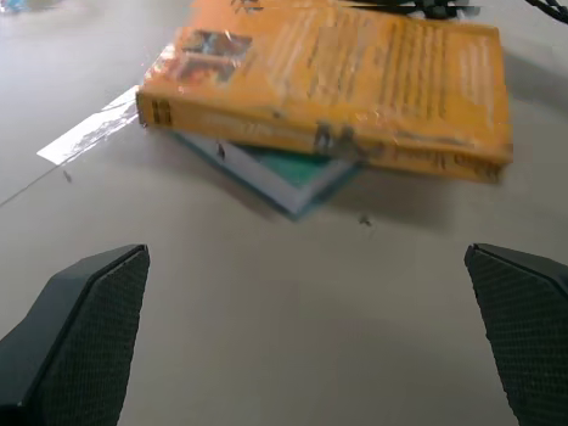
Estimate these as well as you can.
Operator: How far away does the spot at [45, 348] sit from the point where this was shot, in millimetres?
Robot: I'd estimate 60 millimetres.
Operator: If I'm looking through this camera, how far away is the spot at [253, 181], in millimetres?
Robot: 312 millimetres, roughly.
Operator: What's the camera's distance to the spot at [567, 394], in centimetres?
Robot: About 7.2 centimetres.
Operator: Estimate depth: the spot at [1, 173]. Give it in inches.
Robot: It's about 12.1 inches away.
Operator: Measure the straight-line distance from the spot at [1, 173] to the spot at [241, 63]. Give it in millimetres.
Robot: I get 175 millimetres.
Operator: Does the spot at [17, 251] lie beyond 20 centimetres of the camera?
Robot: Yes
